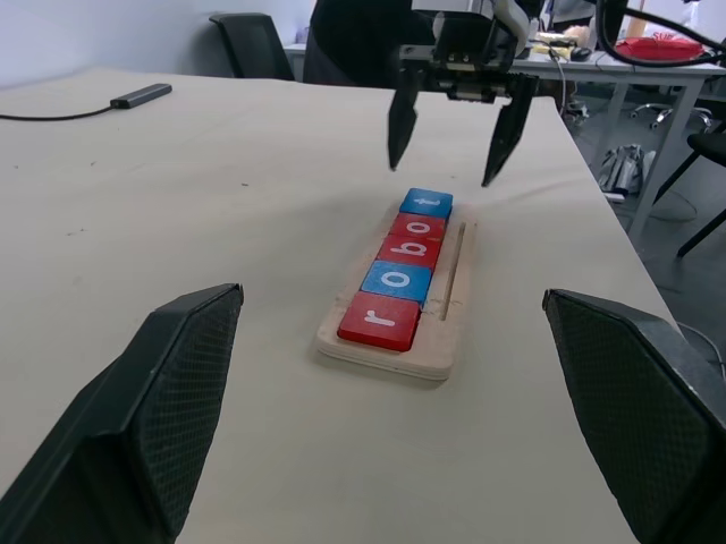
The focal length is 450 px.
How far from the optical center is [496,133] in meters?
0.308

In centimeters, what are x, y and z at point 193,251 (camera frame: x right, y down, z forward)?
(-11.0, -1.5, 28.9)

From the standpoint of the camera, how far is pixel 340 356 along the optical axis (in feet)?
0.681

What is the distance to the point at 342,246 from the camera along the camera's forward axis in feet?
1.008

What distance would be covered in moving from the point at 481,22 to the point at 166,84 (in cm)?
56.3

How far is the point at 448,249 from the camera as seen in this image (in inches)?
10.97

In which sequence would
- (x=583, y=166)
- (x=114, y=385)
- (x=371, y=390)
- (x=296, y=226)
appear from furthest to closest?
(x=583, y=166)
(x=296, y=226)
(x=371, y=390)
(x=114, y=385)

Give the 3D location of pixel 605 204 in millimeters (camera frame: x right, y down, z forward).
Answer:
(199, -58, 367)

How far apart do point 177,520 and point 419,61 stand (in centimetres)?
30.0

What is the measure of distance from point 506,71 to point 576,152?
0.759 feet

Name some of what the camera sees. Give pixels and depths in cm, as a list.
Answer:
- blocks (401, 272): 24.5 cm
- tray (390, 354): 20.1 cm

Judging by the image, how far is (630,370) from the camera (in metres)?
0.070

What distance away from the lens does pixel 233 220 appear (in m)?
0.328

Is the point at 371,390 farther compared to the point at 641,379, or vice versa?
the point at 371,390

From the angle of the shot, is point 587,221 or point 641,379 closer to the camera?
point 641,379

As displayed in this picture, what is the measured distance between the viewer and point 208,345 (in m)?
0.080

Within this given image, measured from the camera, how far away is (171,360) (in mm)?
65

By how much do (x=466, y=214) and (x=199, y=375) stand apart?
0.897ft
